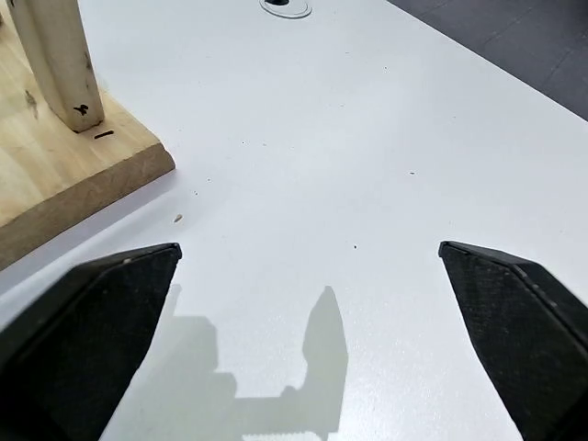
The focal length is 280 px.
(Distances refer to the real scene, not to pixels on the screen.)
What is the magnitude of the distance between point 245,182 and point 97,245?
0.095m

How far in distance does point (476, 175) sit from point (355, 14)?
0.805 ft

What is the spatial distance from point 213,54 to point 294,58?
0.245 feet

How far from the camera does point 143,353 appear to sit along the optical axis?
0.080 metres

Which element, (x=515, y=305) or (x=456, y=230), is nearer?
(x=515, y=305)

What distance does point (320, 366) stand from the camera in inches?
5.71

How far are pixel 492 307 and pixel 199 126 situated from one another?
21.5cm

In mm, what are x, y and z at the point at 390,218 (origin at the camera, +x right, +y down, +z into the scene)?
(59, -11, 195)

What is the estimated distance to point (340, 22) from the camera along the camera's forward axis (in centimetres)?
31.2

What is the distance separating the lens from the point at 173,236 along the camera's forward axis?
0.169m

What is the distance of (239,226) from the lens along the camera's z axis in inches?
6.98

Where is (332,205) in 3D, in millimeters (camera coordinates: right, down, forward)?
(18, -20, 194)

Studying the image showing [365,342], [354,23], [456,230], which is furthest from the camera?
[354,23]

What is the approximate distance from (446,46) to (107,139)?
351 mm

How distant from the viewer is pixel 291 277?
16.6 cm

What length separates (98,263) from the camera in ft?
0.228

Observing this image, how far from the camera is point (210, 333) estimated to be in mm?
146

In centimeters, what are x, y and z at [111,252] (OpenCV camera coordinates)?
(-11.1, 1.0, 16.0)

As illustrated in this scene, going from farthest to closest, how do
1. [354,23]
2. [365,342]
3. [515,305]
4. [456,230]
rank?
[354,23], [456,230], [365,342], [515,305]

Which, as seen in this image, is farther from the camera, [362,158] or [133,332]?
[362,158]

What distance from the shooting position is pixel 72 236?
0.162 meters

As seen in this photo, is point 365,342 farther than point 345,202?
No

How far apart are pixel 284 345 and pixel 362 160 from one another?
0.147 meters
